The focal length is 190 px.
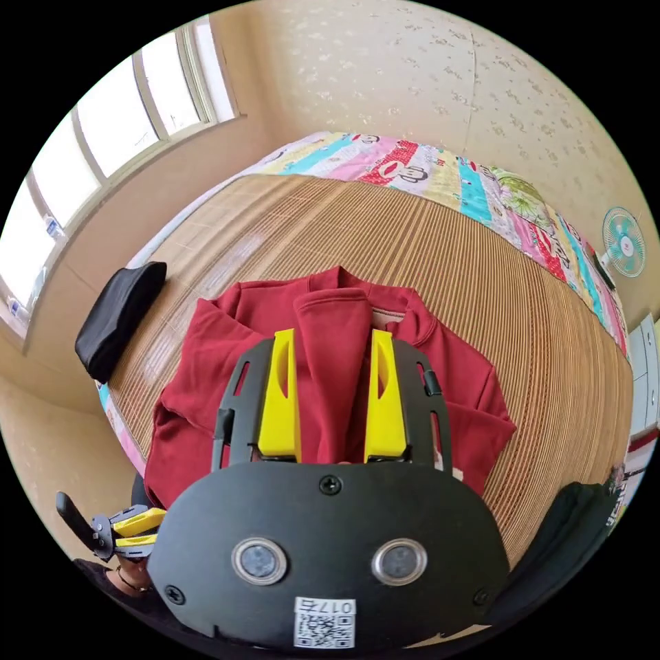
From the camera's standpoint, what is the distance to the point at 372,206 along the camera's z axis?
446mm

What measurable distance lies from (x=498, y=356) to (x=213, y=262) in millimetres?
645

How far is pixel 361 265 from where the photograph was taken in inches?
14.15

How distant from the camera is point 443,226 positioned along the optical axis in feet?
1.325

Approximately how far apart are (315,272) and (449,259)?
11.66 inches

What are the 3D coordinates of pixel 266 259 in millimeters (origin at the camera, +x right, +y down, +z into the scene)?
(-136, -167, 389)

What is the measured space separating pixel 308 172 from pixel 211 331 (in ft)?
2.328

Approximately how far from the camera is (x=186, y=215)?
57.0 centimetres

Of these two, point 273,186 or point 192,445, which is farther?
point 273,186

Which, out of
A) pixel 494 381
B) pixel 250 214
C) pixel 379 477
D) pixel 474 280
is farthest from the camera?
pixel 250 214

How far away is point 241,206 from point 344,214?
1.181 feet

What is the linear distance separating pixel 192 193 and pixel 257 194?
83.6 cm

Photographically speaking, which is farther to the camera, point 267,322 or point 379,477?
point 267,322

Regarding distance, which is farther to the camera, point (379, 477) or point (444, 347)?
point (444, 347)

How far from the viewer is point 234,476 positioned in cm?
4.4

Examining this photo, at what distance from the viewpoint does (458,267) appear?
34.4 cm

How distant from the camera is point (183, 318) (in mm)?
345

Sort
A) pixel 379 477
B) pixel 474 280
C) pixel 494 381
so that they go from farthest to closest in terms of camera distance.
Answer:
pixel 474 280, pixel 494 381, pixel 379 477

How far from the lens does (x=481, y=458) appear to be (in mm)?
178

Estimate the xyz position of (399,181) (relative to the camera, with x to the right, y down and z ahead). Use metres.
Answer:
(0.248, -0.539, 0.516)

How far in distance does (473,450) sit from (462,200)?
731mm

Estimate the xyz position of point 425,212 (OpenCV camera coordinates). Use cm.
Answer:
(26.7, -34.0, 42.8)

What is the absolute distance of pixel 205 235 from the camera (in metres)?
0.471
